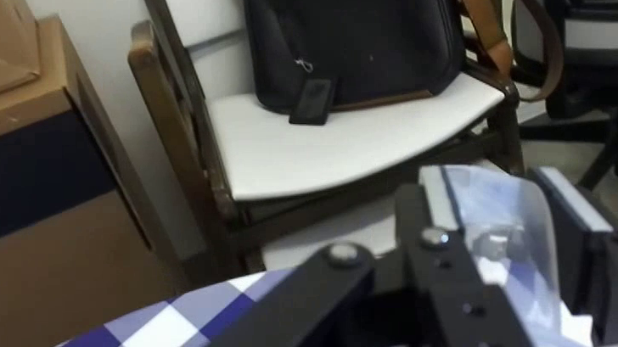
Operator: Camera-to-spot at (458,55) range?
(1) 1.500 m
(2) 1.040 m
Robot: (2)
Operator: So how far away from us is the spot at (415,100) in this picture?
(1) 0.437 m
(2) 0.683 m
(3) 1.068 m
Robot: (3)
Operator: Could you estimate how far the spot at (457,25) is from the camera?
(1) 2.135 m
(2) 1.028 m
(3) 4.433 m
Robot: (2)
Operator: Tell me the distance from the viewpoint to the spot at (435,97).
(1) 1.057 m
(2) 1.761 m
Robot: (1)
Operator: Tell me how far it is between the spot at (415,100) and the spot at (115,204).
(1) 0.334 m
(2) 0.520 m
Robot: (2)
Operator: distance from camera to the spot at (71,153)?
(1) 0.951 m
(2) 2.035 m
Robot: (1)
